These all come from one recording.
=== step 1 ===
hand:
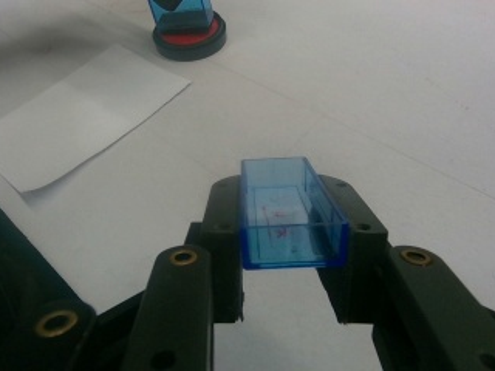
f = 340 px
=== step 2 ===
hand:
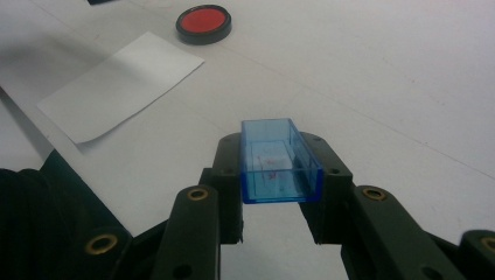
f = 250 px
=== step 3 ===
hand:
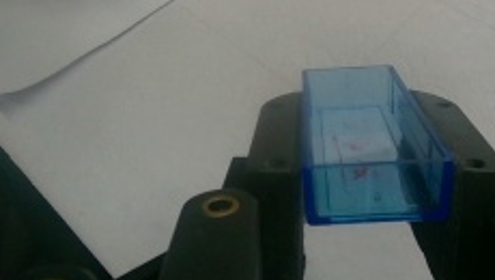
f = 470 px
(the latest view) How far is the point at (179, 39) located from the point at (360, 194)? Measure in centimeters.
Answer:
~18.5 cm
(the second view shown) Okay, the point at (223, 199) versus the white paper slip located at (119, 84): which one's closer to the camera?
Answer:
The point at (223, 199) is nearer.
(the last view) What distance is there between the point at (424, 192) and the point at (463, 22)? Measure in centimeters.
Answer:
My estimate is 18.2 cm.
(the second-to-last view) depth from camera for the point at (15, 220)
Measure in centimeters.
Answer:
It's roughly 22.0 cm from the lens.
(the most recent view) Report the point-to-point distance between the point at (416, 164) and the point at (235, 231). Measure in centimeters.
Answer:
Approximately 3.1 cm.
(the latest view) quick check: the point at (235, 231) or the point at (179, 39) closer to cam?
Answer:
The nearer one is the point at (235, 231).
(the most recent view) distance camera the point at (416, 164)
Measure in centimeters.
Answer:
Depth: 7.4 cm.
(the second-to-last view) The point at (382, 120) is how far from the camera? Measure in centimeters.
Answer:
Approximately 22.5 cm.
